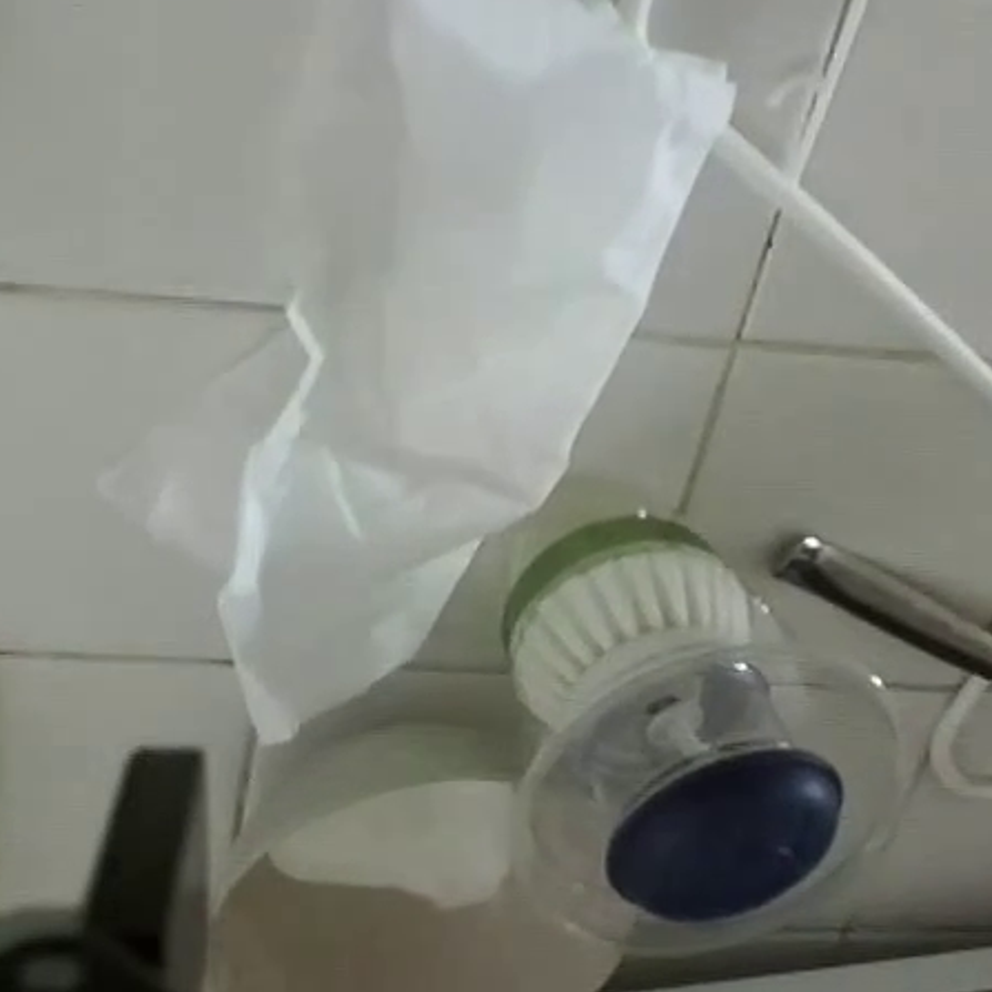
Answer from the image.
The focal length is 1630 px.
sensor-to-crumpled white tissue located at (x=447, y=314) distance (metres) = 0.39
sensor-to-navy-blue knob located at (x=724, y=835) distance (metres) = 0.37
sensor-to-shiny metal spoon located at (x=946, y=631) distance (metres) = 0.49
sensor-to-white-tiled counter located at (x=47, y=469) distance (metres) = 0.42
